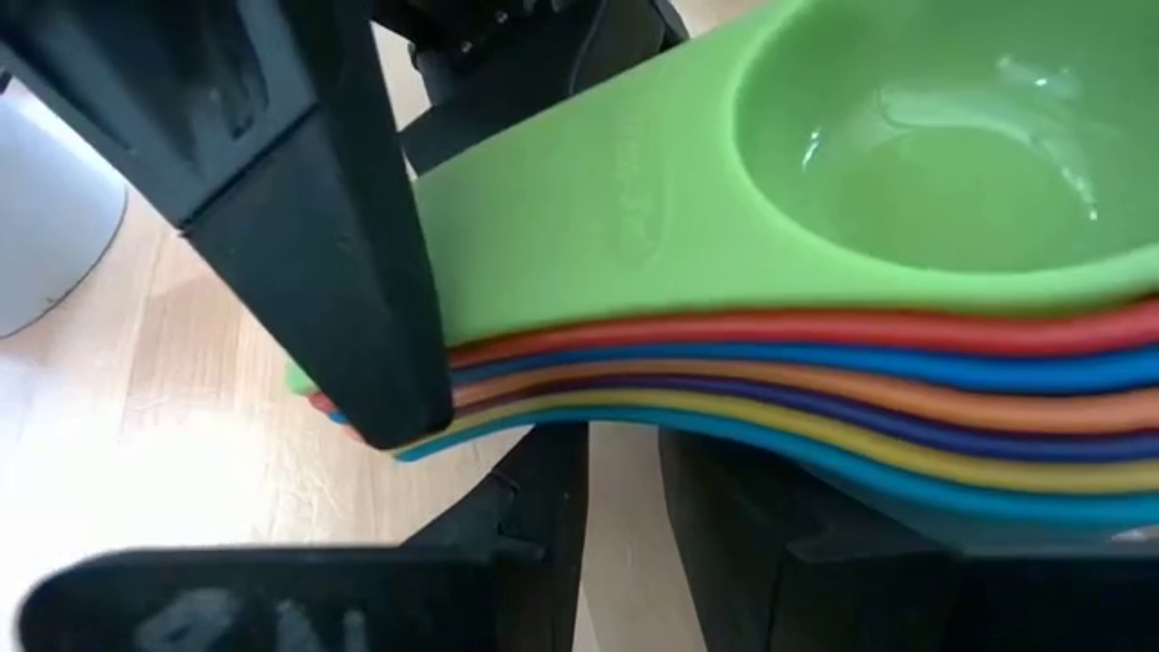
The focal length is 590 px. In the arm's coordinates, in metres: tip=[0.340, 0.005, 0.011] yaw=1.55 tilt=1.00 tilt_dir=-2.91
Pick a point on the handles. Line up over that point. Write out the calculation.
Handles: pixel (542, 345)
Going straight down, the gripper lands at: (633, 427)
Gap right in the picture ≈ 0.001 m
Gap up in the picture ≈ -0.009 m (as if seen from straight overhead; perspective puts the point's pixel above the landing spot)
Picture right, in the arm's axes = (cos(yaw), sin(yaw)) = (cos(1.55), sin(1.55)) = (0.021, 1.000)
Picture up, in the arm's axes = (-sin(yaw), cos(yaw)) = (-1.000, 0.021)
Move = gap right × picture right + gap up × picture up = 0.001 × (0.021, 1.000) + (-0.009) × (-1.000, 0.021) = (0.009, 0.001) m
New position = tip + move = (0.340, 0.005) + (0.009, 0.001) = (0.349, 0.006) m
Distance to move = √(0.009² + 0.001²) = 0.009 m
Already lined up (within 0.02 m)? 0.009 < 0.02, so yes
